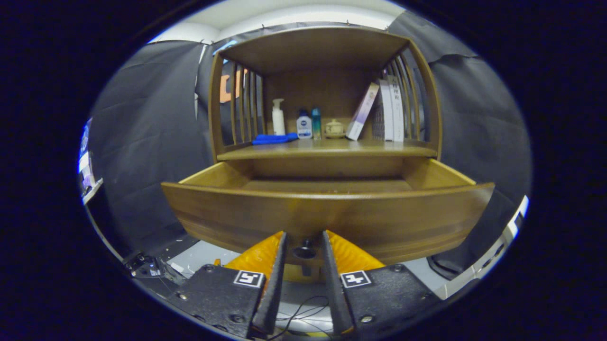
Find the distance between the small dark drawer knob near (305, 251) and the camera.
That's 14.5cm.

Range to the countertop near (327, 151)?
Roughly 30.4cm from the viewpoint.

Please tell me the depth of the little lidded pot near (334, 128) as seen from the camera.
Maybe 53.2cm.

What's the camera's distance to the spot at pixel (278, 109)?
54.0cm or so.

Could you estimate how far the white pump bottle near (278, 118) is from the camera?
It's 54.6cm away.

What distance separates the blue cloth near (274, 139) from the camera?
Approximately 51.5cm.

